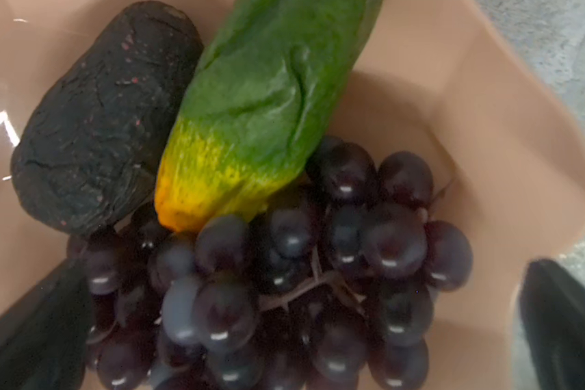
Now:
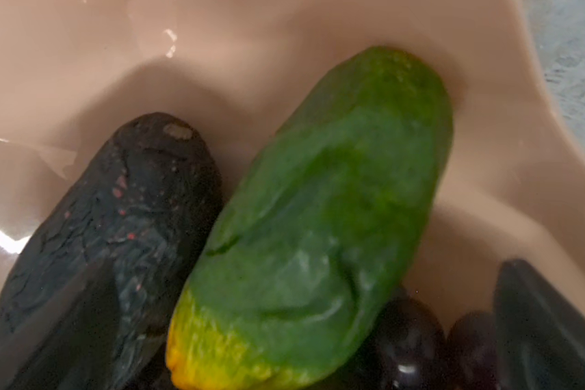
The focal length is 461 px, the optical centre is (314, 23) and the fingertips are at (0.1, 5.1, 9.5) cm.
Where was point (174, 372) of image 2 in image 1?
[161, 205]
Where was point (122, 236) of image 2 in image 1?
[128, 79]
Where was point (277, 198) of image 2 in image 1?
[251, 14]
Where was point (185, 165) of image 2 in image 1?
[179, 34]
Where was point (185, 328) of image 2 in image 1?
[174, 151]
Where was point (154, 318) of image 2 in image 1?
[149, 154]
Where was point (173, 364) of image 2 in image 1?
[161, 195]
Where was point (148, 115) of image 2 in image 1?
[150, 0]
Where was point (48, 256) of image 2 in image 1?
[67, 94]
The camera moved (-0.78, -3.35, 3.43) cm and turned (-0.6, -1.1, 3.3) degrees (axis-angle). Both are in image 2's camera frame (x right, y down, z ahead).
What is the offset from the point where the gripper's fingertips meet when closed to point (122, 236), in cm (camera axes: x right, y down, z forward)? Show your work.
In image 1: (128, 79)
Lens distortion: small
With the camera's turn undone = (128, 79) rotated by (0.6, 1.1, -3.3) degrees = (142, 84)
Shift in y = 84 - 236 = -152 px
Pixels from centre = 84 - 23 = 61 px
Depth = (focal length · move down - pixels from centre · move ahead) / shift = (461 · (-3.35) - 61 · 3.43) / (-152) = (-1544.35 - 209.23) / (-152) = -1753.58 / (-152) = 11.5 cm
Right of the camera ≈ -4.8 cm
Down from the camera ≈ 5.0 cm
Offset = (right, down, depth) - fingertips = (-4.8, 5.0, 11.5) - (0.1, 5.1, 9.5) = (-4.9, -0.1, 2.0) cm
Is that point where the fingertips would close? no
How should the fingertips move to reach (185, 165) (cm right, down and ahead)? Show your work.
In image 1: (179, 34)
Lens distortion: small
With the camera's turn undone = (179, 34) rotated by (0.6, 1.1, -3.3) degrees = (189, 37)
Shift in y = 37 - 165 = -128 px
Pixels from centre = 37 - 23 = 14 px
Depth = (focal length · move down - pixels from centre · move ahead) / shift = (461 · (-3.35) - 14 · 3.43) / (-128) = (-1544.35 - 48.02) / (-128) = -1592.37 / (-128) = 12.4 cm
Right of the camera ≈ -3.5 cm
Down from the camera ≈ 3.6 cm
Offset = (right, down, depth) - fingertips = (-3.5, 3.6, 12.4) - (0.1, 5.1, 9.5) = (-3.6, -1.5, 2.9) cm
Is that point where the fingertips would close? no
